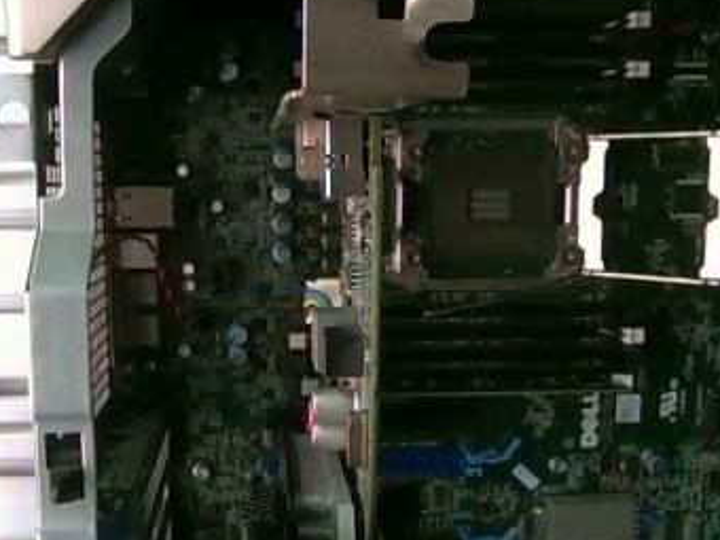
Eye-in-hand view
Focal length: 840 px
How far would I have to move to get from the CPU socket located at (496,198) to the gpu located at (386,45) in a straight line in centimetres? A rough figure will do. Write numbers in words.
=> twenty-five centimetres
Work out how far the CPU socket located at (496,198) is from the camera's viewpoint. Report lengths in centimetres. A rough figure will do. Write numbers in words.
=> thirty-eight centimetres
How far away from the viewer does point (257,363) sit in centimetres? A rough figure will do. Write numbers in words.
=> thirty-seven centimetres
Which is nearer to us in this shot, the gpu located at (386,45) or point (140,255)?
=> the gpu located at (386,45)
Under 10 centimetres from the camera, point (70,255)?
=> no
